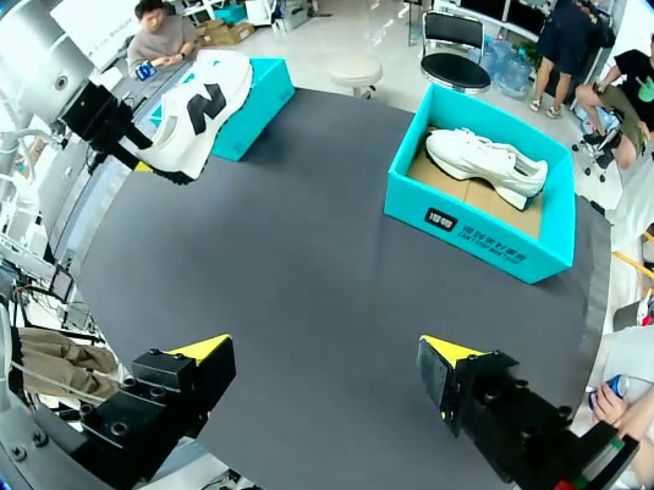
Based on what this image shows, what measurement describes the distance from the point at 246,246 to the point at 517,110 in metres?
2.334

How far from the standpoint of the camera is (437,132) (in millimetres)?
497

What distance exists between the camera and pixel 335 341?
0.450m

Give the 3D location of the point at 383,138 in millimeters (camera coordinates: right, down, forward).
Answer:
(139, -263, 587)

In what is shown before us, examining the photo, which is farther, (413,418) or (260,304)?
(260,304)

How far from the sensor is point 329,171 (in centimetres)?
57.4

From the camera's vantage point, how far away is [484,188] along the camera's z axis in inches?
19.68

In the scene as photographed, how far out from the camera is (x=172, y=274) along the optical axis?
1.810ft

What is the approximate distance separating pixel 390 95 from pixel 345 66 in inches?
23.00

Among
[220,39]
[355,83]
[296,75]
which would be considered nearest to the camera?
[355,83]

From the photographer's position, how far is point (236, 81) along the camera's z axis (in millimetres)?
377

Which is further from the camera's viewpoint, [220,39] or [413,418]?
[220,39]

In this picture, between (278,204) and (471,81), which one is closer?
(278,204)

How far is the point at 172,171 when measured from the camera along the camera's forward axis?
1.169 feet

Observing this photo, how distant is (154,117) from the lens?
0.595 meters

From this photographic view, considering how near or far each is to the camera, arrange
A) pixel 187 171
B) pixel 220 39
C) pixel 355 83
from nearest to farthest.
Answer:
pixel 187 171 < pixel 355 83 < pixel 220 39

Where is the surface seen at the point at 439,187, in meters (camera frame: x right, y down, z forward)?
(0.247, -0.127, 0.517)

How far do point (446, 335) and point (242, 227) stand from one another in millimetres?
484

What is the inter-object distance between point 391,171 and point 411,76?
6.456ft

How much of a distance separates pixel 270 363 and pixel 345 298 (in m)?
0.194

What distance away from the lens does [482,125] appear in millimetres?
478

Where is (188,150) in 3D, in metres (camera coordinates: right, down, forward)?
(-0.226, -0.154, 0.357)

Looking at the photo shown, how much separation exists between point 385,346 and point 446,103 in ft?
1.790
